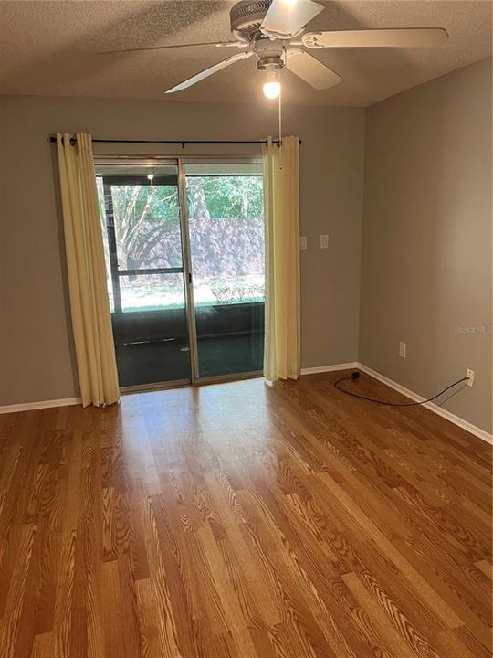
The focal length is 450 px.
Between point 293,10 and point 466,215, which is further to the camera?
point 466,215

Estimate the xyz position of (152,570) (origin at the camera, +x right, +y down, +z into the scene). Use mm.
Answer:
(-417, 1077, 2027)

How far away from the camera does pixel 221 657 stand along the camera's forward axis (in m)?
1.62

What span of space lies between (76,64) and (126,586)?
2807mm

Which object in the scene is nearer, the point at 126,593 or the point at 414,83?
the point at 126,593

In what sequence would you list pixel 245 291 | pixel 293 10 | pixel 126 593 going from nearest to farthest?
pixel 293 10
pixel 126 593
pixel 245 291

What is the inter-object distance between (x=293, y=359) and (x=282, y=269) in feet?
2.84

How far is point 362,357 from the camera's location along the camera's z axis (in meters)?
4.55

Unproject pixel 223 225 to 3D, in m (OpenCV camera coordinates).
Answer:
(-0.21, -0.94, 4.11)

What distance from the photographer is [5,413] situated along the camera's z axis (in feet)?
12.3

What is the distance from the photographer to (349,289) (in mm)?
4449

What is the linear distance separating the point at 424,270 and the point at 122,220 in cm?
251

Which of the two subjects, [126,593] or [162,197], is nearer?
[126,593]

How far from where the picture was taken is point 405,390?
12.8 feet

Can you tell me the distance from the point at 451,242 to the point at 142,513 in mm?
2696

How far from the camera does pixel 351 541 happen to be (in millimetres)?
2176

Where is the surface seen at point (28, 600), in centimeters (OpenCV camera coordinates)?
(-90, 112, 188)

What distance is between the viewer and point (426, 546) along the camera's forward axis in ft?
6.98

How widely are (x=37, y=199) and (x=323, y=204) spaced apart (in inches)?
95.3

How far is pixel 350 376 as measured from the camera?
4387 mm

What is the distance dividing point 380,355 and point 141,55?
307 centimetres

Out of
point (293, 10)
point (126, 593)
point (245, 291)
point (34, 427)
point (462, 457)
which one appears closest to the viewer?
point (293, 10)

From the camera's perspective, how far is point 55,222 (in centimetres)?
360
